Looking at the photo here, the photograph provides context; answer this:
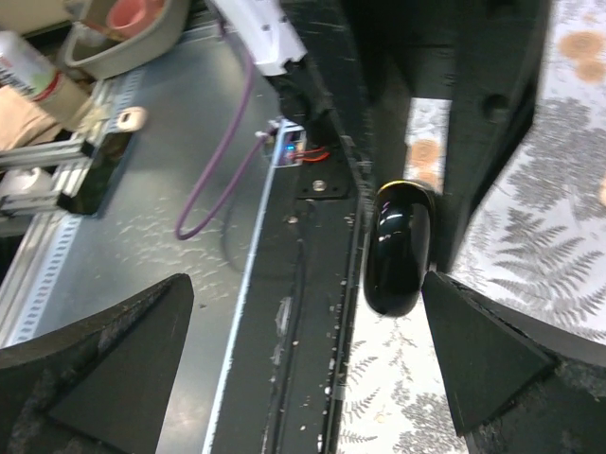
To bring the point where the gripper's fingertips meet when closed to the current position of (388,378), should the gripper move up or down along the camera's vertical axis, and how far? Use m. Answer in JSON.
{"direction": "down", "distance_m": 0.127}

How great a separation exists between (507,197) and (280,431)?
0.336 m

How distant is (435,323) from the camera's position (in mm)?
137

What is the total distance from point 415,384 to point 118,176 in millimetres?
563

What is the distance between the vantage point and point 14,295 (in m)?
0.653

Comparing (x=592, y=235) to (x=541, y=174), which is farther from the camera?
(x=541, y=174)

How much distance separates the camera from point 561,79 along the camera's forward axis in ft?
1.513

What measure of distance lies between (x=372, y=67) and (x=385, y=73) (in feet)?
0.048

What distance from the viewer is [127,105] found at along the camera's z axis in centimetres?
76.7

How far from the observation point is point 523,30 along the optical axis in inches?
3.94

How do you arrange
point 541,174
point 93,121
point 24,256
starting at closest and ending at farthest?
point 541,174 → point 24,256 → point 93,121

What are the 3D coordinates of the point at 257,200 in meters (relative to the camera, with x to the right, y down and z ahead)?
(-0.061, -0.036, 0.548)

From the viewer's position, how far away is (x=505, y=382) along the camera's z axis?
8.7cm

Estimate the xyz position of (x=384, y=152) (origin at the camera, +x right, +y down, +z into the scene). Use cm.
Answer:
(3.3, -3.0, 16.6)

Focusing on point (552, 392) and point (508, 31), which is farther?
point (508, 31)

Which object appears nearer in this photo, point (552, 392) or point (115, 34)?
point (552, 392)

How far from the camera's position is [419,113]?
0.513m

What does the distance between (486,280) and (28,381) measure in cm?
40.2

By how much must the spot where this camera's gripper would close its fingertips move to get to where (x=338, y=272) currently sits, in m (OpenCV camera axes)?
(0.038, 0.032, 0.310)

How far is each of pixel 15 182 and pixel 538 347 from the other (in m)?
0.898

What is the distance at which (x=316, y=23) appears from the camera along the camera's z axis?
0.405ft

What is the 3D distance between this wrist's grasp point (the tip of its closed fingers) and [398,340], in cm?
28.8

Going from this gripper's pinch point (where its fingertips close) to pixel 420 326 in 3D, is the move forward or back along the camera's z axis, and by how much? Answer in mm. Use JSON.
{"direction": "forward", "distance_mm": 253}

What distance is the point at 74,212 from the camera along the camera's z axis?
2.189ft

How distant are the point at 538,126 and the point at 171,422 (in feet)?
1.717

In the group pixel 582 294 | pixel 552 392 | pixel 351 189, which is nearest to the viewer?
pixel 552 392

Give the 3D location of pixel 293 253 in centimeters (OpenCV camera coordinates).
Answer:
(-1.2, 3.1, 49.0)
